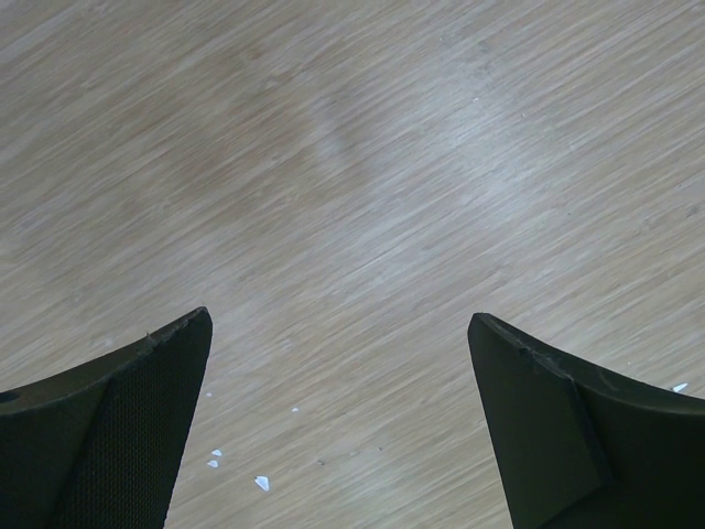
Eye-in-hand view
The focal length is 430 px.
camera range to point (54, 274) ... 247 mm.
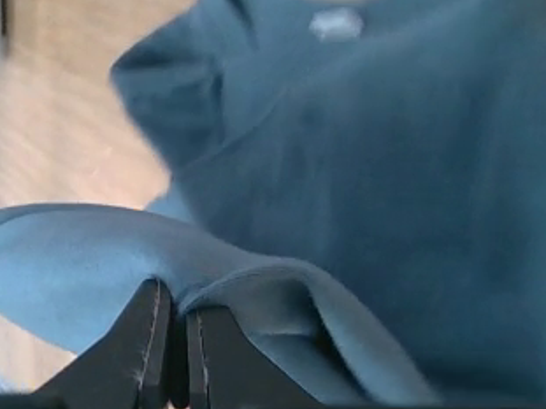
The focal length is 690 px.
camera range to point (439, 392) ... 268 mm.
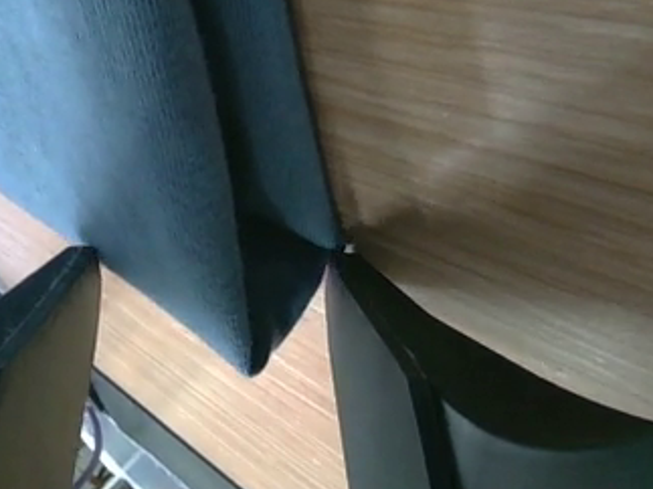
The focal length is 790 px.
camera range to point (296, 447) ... 293 mm.
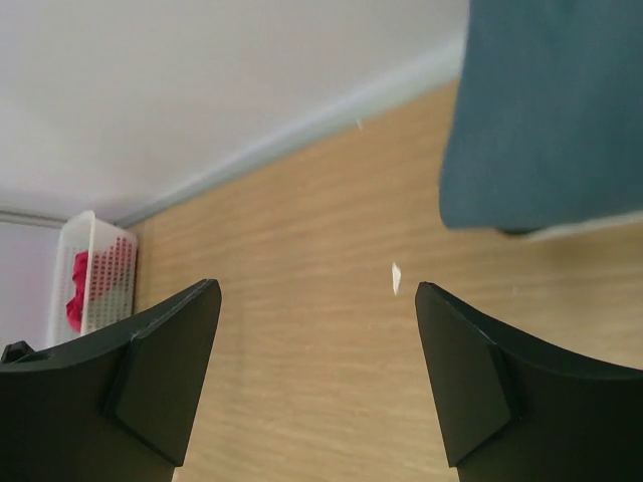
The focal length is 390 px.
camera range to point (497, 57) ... 279 mm.
